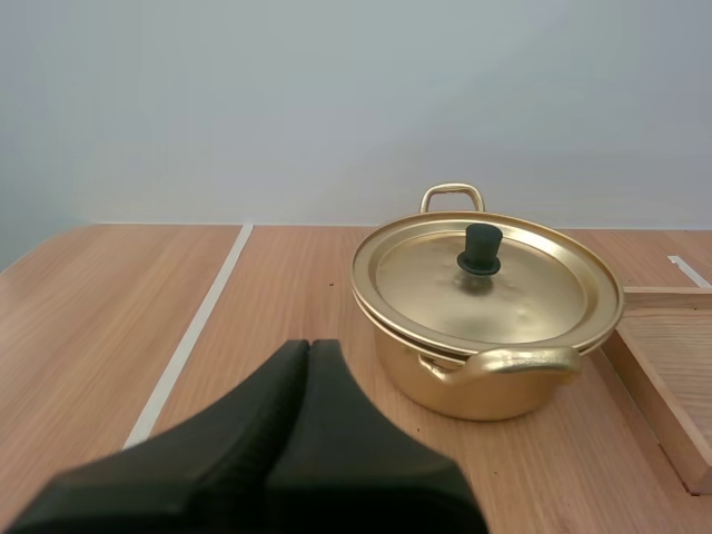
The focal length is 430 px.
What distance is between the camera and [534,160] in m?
0.45

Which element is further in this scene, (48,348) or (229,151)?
(229,151)

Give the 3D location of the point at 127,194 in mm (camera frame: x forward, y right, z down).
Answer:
(494, -272, -83)

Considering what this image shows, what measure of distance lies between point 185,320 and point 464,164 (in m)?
0.32

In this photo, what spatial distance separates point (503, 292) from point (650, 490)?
0.434 feet

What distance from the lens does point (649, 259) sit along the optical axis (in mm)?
437

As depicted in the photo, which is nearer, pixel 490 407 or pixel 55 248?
pixel 490 407

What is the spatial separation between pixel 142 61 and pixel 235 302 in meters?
0.25

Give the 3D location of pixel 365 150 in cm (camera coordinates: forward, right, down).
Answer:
(45.6, 0.2, -12.1)

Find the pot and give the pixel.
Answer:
(484, 335)

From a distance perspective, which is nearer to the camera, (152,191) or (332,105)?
(332,105)

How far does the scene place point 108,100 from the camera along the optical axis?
17.22 inches

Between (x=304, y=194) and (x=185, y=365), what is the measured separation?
0.24m

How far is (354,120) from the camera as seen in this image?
440 mm

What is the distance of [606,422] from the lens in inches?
10.74

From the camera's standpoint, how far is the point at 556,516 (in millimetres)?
223

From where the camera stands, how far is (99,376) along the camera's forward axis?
30.7cm

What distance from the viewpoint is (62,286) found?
404mm
